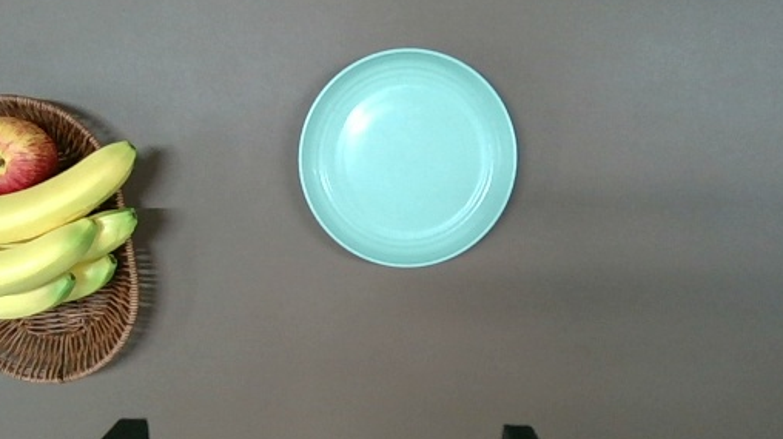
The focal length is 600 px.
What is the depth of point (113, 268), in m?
0.556
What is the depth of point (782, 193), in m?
0.562
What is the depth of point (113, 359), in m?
0.617
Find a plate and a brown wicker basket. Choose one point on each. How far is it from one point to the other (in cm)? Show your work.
Plate: at (409, 142), depth ~ 56.2 cm
Brown wicker basket: at (59, 345), depth ~ 60.3 cm
Offset in the image plane ~ 40.4 cm
Depth offset = 60.3 - 56.2 = 4.1 cm
Distance = sqrt(offset in the image plane**2 + depth offset**2) = sqrt(40.4**2 + 4.1**2) = 40.6 cm
